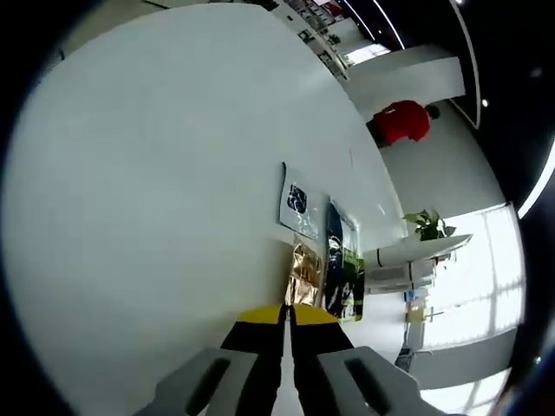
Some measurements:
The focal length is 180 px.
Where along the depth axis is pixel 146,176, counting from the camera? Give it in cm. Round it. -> Approximately 7 cm.
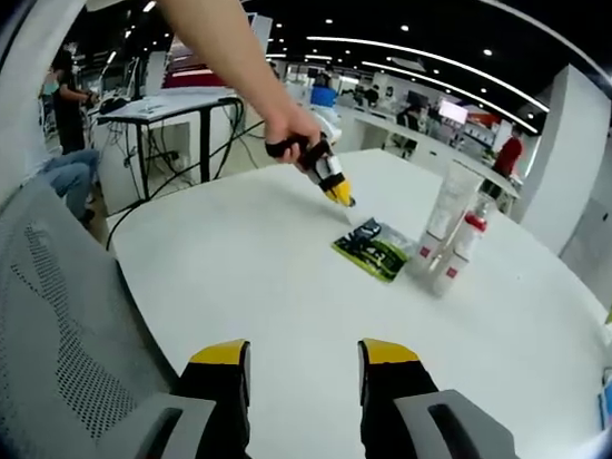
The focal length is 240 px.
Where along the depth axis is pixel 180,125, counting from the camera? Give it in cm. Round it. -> Approximately 165 cm.
